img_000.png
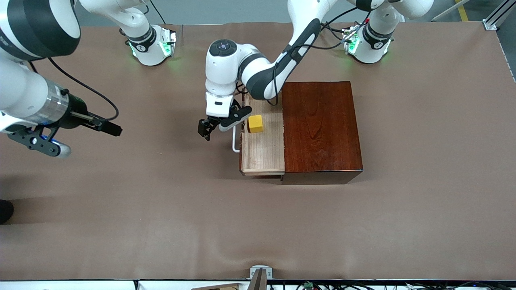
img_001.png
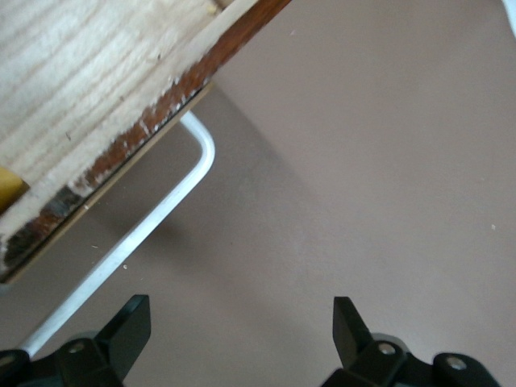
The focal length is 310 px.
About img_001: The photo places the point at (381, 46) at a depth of 14.8 inches.
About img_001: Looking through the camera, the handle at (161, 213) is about 12.0 inches away.
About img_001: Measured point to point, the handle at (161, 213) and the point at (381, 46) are 12.6 inches apart.
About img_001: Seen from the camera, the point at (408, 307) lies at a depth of 16.4 inches.
